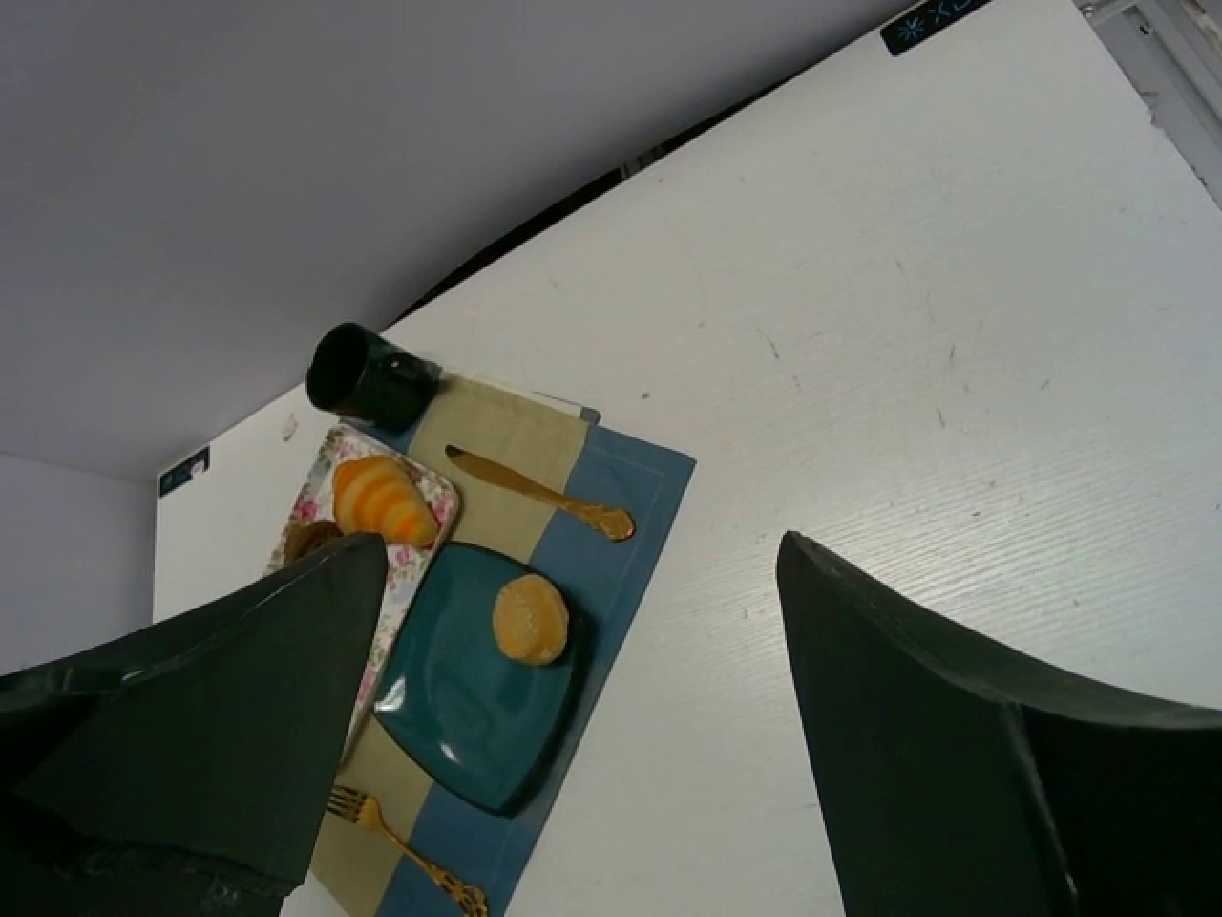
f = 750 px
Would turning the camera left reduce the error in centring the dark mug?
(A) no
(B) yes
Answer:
B
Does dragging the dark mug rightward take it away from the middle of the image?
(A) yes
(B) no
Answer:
B
